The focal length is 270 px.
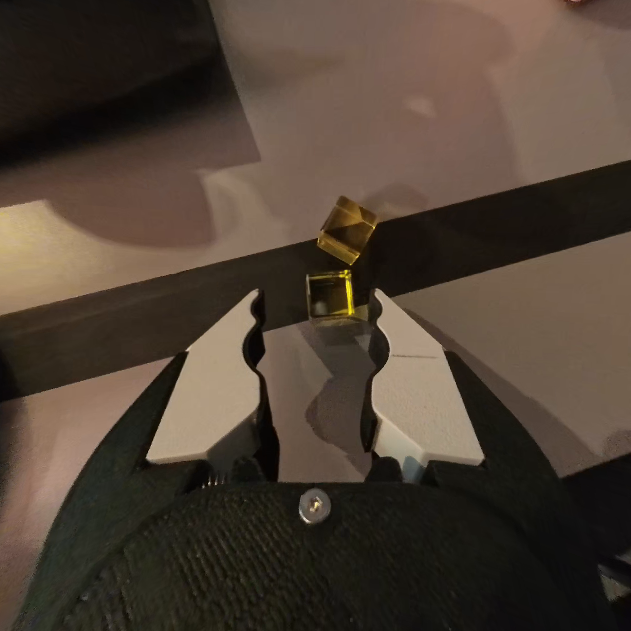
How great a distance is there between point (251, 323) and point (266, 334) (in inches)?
2.44

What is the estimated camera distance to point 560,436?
17.3 centimetres

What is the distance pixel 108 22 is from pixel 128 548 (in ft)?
0.865

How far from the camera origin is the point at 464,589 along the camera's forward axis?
0.133ft

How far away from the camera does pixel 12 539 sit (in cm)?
15.0

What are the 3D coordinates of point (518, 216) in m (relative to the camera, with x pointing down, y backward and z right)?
(-0.066, -0.182, 0.135)

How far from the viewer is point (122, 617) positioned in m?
0.039

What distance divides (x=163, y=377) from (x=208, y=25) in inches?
8.54

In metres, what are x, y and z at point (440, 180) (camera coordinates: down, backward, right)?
(-0.089, -0.181, 0.082)

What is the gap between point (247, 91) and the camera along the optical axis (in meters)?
0.177

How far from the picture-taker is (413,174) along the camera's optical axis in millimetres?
180

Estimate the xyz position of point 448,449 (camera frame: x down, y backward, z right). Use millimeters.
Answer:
(31, -63, 31)

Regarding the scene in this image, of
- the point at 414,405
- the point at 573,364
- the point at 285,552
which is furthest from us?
the point at 573,364

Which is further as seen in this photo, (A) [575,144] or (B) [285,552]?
(A) [575,144]

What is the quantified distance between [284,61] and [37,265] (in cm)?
19.8

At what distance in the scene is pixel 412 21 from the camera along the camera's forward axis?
7.38 inches

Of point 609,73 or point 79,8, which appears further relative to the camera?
point 609,73

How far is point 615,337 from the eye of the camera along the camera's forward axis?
0.180 meters

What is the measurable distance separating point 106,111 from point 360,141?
0.159 m

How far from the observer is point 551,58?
0.192 metres

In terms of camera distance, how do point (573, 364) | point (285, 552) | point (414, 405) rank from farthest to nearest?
point (573, 364)
point (414, 405)
point (285, 552)

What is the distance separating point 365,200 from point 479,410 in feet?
0.476
